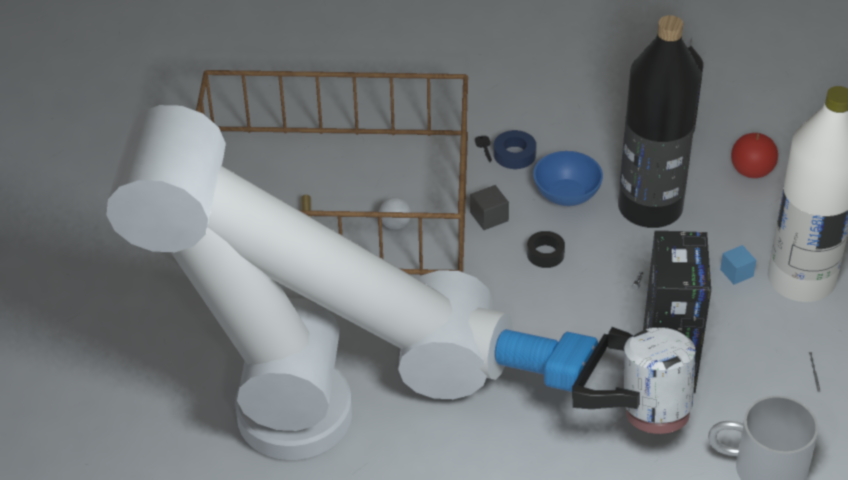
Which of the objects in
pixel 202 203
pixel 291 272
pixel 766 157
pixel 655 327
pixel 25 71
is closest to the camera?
pixel 202 203

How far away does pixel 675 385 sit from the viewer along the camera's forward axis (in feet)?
6.385

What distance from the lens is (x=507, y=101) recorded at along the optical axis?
248.6cm

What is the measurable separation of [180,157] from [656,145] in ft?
2.267

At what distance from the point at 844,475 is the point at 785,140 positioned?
0.576m

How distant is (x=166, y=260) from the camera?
7.466 feet

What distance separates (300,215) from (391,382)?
31.5 cm

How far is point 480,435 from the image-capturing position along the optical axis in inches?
81.39

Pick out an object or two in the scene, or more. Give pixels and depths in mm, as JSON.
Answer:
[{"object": "cube", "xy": [489, 207], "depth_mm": 2282}, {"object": "ball", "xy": [395, 207], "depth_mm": 2280}]

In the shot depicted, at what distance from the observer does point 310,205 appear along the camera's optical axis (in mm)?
2328

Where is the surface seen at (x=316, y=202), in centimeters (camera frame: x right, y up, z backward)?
(-14.5, 5.1, -234.7)

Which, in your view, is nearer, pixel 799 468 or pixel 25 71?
pixel 799 468

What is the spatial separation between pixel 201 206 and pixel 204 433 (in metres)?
0.411

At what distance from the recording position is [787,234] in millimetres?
2148

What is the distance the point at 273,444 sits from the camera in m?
2.024

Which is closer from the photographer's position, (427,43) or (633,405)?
(633,405)

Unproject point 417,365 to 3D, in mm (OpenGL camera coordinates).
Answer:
(-8, -148, -2042)

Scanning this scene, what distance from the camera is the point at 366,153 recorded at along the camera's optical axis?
2.414 m
